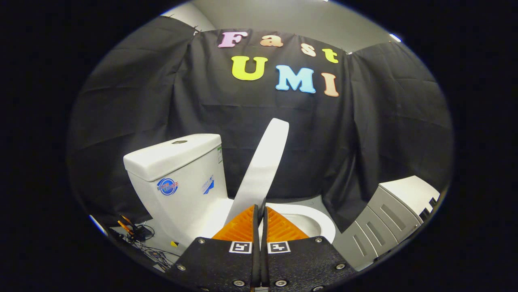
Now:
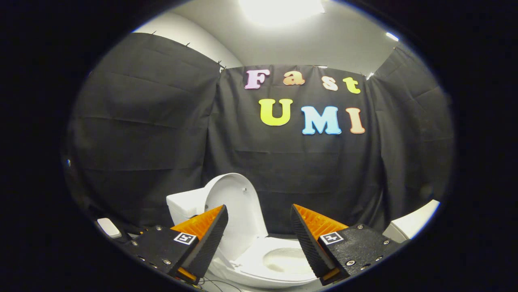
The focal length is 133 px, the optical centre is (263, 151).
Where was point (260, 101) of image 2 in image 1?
[233, 58]
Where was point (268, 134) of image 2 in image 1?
[239, 88]
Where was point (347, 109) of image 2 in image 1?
[323, 74]
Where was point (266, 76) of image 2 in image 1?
[243, 37]
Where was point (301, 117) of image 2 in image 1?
[275, 73]
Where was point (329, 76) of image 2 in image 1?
[309, 44]
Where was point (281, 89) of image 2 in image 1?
[256, 48]
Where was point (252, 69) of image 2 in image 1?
[229, 31]
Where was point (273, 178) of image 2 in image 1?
[243, 134]
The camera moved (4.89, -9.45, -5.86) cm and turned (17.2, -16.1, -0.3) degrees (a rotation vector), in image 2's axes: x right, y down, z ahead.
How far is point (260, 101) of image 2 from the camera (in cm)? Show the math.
Same point in image 1: (233, 58)
Lens distortion: too large to triangulate
Estimated depth: about 113.5 cm
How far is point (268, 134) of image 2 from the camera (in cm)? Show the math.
Same point in image 1: (239, 88)
Lens distortion: too large to triangulate
Estimated depth: about 108.8 cm
